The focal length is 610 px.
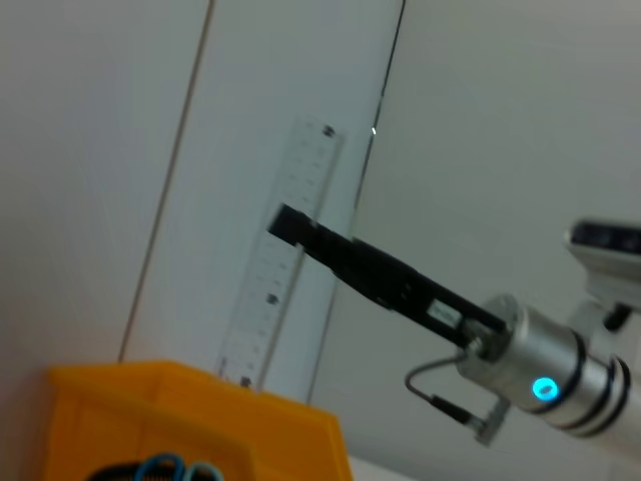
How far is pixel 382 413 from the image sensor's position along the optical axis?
2.830ft

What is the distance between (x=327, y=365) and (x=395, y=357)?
105mm

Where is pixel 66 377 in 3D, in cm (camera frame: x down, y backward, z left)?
(10.0, -45.9, 18.4)

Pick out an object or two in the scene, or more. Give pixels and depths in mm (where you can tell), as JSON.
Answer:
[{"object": "clear ruler", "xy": [285, 250]}, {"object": "yellow bin", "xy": [190, 420], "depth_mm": 416}]

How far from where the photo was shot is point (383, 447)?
85.8cm

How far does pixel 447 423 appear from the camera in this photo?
32.50 inches

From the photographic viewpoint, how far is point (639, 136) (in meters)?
0.760

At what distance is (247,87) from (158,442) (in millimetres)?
351

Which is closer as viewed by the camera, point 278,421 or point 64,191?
point 64,191

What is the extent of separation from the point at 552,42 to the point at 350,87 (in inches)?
10.60

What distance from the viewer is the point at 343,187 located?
83.9 centimetres

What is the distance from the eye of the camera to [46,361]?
1.550ft

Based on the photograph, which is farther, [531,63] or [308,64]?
[531,63]

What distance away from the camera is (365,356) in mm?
880

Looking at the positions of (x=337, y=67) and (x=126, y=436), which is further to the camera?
(x=337, y=67)

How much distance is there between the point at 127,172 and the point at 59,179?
0.063m

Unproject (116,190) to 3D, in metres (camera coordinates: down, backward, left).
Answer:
(-0.042, -0.495, 0.159)

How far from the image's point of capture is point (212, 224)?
0.609 metres
